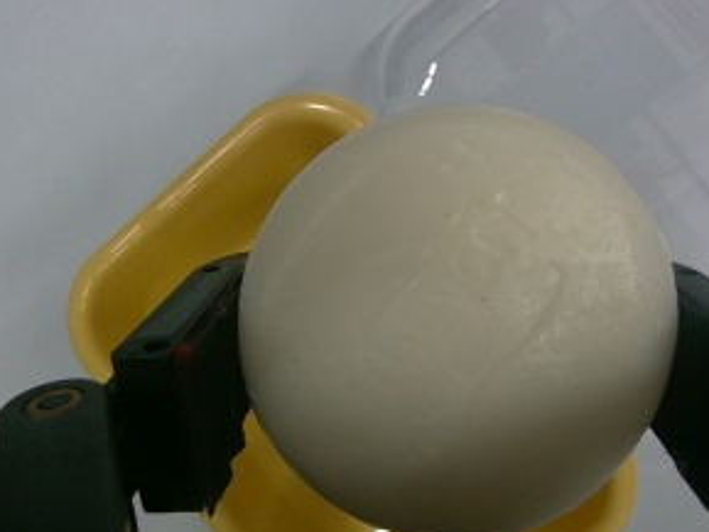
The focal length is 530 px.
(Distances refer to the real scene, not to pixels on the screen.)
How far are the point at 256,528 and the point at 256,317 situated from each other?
0.299 ft

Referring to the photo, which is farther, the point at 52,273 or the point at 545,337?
the point at 52,273

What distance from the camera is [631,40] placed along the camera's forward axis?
5.58 inches

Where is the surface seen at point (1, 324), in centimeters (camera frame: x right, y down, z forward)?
(-11.6, 2.0, 18.3)

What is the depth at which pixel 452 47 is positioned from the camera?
15.1cm

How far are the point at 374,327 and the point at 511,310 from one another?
0.017m

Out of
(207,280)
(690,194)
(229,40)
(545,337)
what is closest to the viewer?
(545,337)

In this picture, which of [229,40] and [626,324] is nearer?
[626,324]

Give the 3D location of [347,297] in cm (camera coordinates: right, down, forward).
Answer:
(-0.1, 0.4, 7.0)

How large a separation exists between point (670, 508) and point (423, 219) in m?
0.138

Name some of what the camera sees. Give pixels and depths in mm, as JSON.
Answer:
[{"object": "yellow tray", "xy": [168, 236], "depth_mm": 132}, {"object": "lid", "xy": [658, 99], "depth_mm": 141}]

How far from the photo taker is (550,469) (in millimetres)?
67

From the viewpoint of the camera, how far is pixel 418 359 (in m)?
0.066

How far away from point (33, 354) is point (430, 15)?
6.49 inches

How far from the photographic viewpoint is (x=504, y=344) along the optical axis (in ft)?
0.213

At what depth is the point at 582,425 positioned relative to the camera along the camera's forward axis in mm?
66

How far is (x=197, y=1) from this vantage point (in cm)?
16.4

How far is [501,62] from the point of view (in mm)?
148
